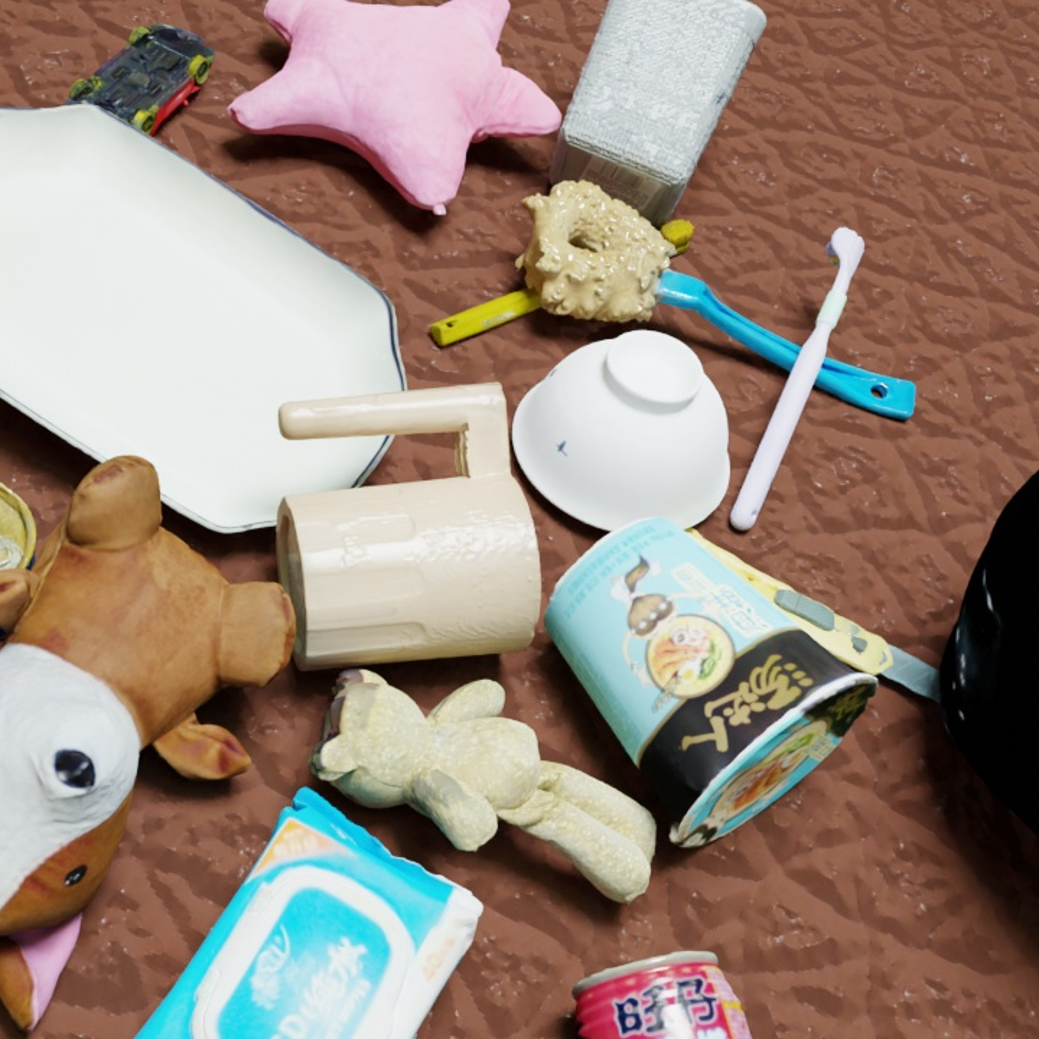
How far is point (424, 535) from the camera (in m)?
0.555
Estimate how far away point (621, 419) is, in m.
0.648
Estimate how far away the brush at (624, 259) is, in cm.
74.9
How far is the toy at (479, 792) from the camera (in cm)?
56.5
